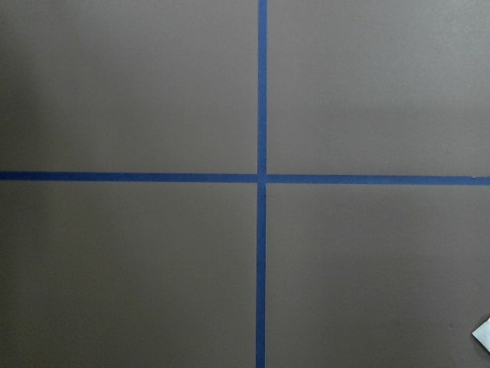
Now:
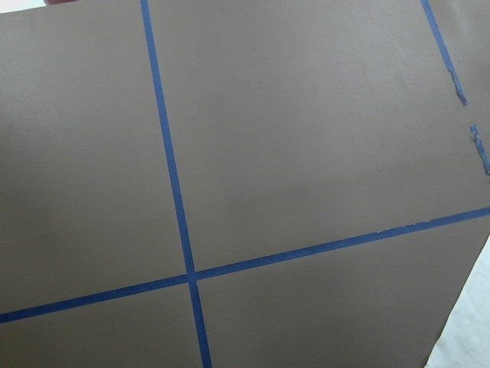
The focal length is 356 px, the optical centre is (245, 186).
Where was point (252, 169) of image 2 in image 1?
[350, 78]
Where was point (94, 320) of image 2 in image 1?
[157, 199]
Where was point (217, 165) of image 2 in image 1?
[312, 65]
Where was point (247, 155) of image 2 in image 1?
[348, 60]
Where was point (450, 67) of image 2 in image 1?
out of view
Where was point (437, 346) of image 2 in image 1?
out of view
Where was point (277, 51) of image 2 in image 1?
out of view
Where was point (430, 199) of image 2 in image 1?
out of view
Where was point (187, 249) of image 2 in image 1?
[262, 149]
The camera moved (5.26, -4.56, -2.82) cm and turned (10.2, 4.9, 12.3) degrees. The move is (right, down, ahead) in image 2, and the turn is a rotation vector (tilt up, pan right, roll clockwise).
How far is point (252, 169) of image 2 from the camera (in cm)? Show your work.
In image 1: (350, 78)
Lens distortion: small
Without the rotation = (350, 78) rotated by (-10.2, -4.9, -12.3) degrees = (297, 130)
Parallax in x = 297 - 252 = 45 px
Pixels from centre = 297 - 245 = 52 px
Depth = (focal length * move right - pixels from centre * move ahead) / parallax = (356 * 5.26 - 52 * (-2.82)) / 45 = (1872.56 - (-146.64)) / 45 = 2019.2 / 45 = 44.9 cm
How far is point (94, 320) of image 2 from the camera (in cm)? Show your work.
In image 1: (157, 199)
Lens distortion: small
Without the rotation = (157, 199) rotated by (-10.2, -4.9, -12.3) degrees = (133, 287)
Parallax in x = 133 - 94 = 39 px
Pixels from centre = 133 - 245 = -112 px
Depth = (focal length * move right - pixels from centre * move ahead) / parallax = (356 * 5.26 - (-112) * (-2.82)) / 39 = (1872.56 - 315.84) / 39 = 1556.72 / 39 = 39.9 cm
